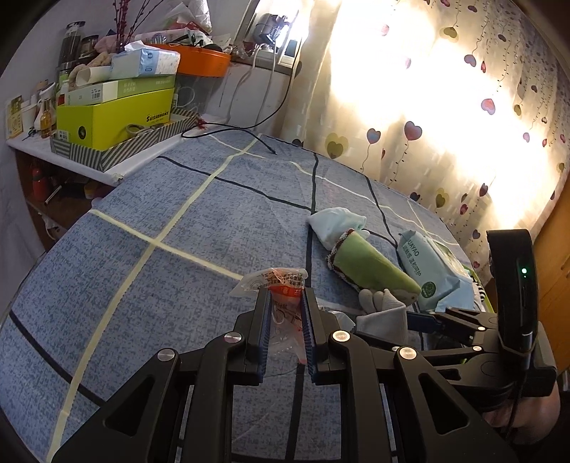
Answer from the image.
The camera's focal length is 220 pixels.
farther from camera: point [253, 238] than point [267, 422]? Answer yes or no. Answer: yes
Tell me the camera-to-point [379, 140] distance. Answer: 0.554 meters
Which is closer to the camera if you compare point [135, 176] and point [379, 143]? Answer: point [135, 176]
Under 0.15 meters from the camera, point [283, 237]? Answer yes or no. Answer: no
